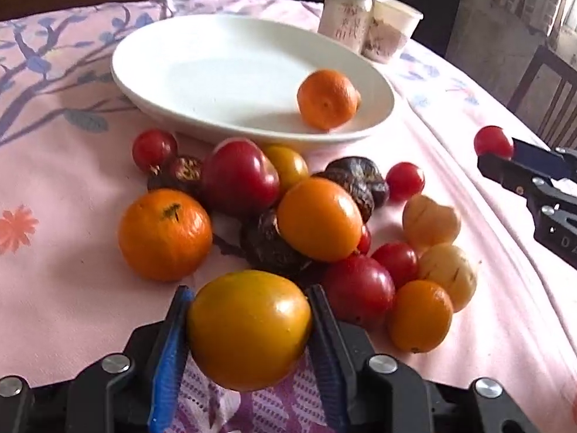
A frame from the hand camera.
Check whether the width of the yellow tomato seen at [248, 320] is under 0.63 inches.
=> no
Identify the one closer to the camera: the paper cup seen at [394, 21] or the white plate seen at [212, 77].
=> the white plate
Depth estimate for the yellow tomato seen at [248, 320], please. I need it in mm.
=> 95 millimetres
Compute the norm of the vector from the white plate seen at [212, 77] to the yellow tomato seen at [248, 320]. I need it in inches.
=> 11.1 inches
